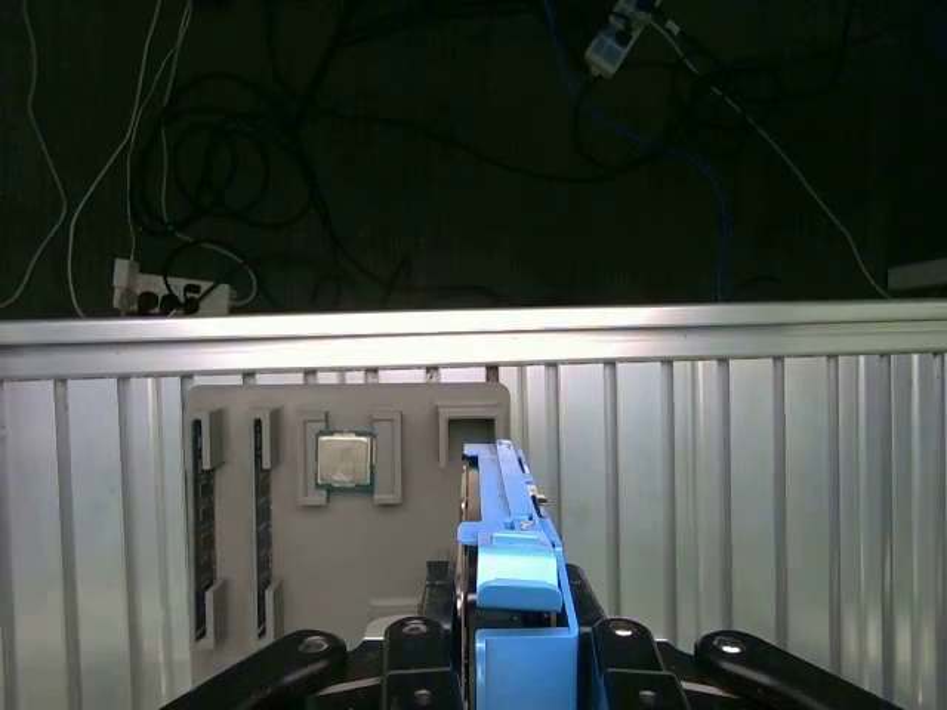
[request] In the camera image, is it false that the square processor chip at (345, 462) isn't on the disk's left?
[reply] Yes.
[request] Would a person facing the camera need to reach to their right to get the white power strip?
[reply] Yes.
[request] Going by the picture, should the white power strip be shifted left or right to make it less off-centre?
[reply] Right.
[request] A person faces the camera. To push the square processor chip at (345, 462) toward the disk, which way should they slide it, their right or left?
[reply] Left.
